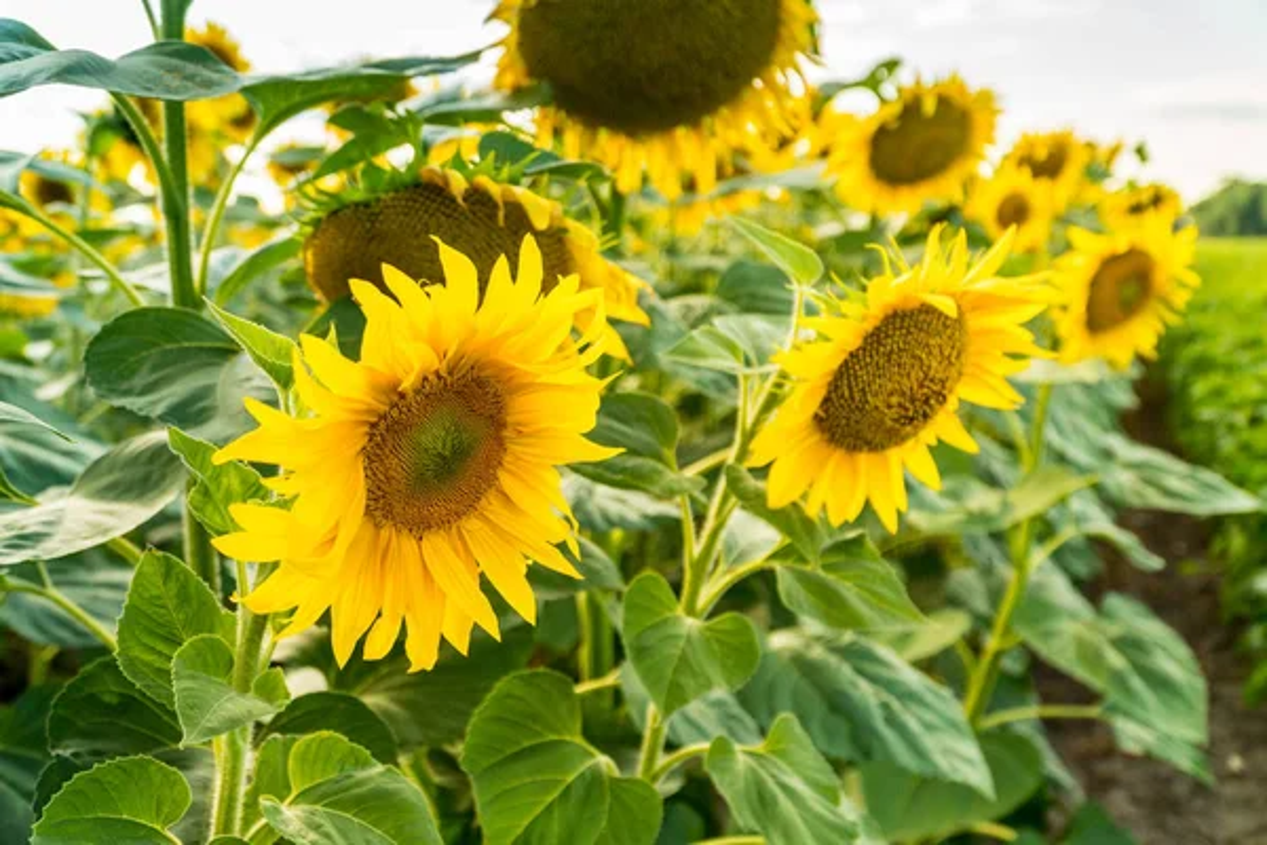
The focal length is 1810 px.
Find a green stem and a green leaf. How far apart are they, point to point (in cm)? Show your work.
Green stem: pixel (220, 212), depth ~ 98.9 cm
Green leaf: pixel (866, 706), depth ~ 112.7 cm
Gap across the image ~ 47.1 cm
Depth gap = 112.7 - 98.9 = 13.8 cm
Straight-line distance = sqrt(gap across the image**2 + depth gap**2) = sqrt(47.1**2 + 13.8**2) = 49.1 cm
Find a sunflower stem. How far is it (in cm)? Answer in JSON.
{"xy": [1014, 584], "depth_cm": 159.3}
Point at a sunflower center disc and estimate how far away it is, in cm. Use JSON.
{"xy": [414, 243], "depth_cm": 92.4}
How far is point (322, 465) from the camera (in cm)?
72.8
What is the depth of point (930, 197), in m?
1.851
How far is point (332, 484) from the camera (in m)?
0.733
